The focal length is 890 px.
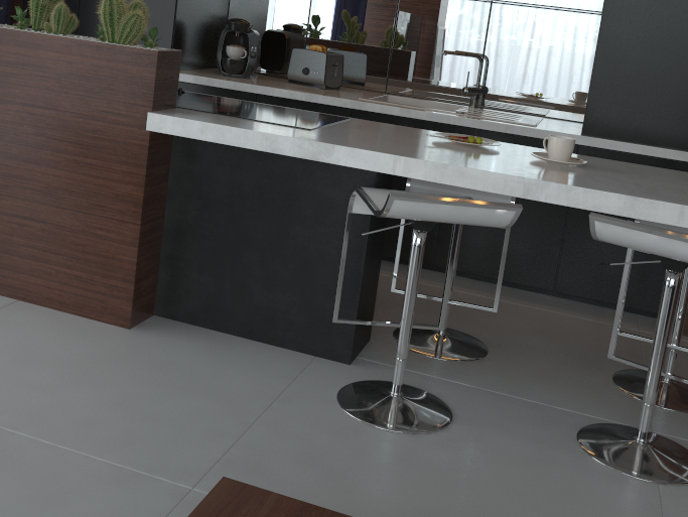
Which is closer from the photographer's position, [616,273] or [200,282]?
[200,282]

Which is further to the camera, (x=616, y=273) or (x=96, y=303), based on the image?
(x=616, y=273)

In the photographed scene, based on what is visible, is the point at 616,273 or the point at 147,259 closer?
the point at 147,259

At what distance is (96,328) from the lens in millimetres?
3050

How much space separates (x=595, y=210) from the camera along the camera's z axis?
8.33ft

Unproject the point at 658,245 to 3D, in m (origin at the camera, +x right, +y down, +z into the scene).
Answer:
(0.82, -0.04, 2.40)

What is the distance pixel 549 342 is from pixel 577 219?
28.9 inches

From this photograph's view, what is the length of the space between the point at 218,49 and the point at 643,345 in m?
2.50

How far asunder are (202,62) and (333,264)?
226 centimetres

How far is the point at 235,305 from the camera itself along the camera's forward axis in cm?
315

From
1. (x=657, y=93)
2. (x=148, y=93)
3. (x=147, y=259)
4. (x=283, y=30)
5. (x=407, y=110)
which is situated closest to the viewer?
(x=148, y=93)

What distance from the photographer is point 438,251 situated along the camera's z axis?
4.29 metres

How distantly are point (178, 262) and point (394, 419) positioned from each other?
982 millimetres

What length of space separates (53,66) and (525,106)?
262 centimetres

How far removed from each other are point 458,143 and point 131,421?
1.45 metres

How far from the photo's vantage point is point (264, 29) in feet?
16.3

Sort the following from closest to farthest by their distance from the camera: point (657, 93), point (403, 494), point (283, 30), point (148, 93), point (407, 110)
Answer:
1. point (403, 494)
2. point (148, 93)
3. point (657, 93)
4. point (407, 110)
5. point (283, 30)

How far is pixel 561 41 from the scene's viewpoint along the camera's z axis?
456 cm

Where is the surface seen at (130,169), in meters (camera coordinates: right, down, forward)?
(-0.72, -0.29, 2.95)

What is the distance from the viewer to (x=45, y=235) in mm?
3096

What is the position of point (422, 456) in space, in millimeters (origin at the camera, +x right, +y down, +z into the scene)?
(210, 530, 2537)

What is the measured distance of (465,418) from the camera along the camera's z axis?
2810mm

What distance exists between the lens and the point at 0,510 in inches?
78.2
